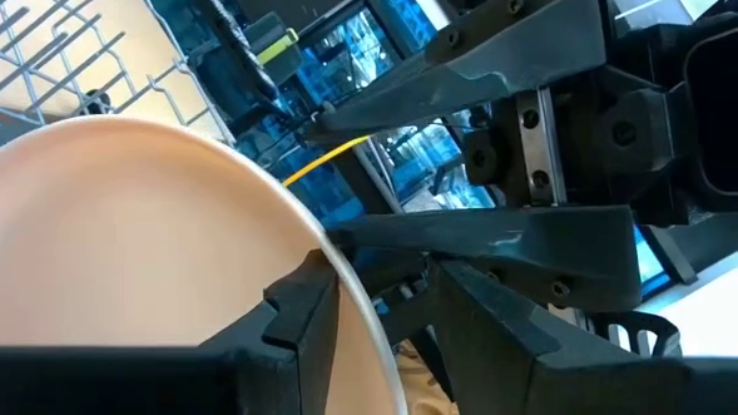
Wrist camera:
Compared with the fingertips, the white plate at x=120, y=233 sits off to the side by 8.8 cm to the left.
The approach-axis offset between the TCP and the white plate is 3.3 cm.
